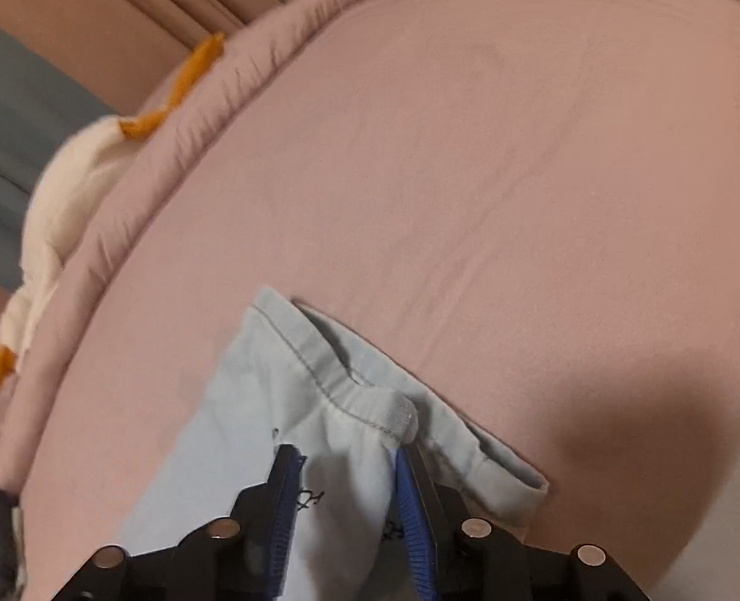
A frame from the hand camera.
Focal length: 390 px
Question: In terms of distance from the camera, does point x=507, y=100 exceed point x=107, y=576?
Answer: yes

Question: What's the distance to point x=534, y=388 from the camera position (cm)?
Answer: The camera is 12.5 centimeters from point x=534, y=388.

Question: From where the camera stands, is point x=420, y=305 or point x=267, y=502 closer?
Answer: Point x=267, y=502 is the nearer one.

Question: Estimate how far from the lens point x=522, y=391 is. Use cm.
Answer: That's 12.7 centimeters.

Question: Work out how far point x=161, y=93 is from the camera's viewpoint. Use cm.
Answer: Somewhere near 87.8 centimeters.

